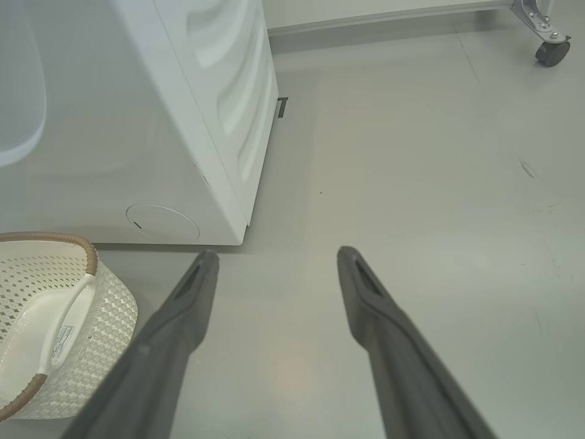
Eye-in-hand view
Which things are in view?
White appliance, basket, caster wheel, floor, gripper fingers
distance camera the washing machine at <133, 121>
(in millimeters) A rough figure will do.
288
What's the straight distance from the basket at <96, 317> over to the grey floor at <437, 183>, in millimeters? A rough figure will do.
544
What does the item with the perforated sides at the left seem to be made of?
It seems to be made of plastic.
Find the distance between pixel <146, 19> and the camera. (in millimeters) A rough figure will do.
240
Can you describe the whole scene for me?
The view looks down at a smooth grey floor, with two dark gripper fingers reaching in from the bottom. On the left is a large white appliance that looks like a washing machine, with a cream basket with brown trim in front of it. A dark caster wheel on a metal bracket is visible in the top right corner.
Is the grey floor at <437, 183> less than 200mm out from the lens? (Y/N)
N
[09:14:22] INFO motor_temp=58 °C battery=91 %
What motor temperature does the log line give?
The log line gives a motor temperature of 58 °C.
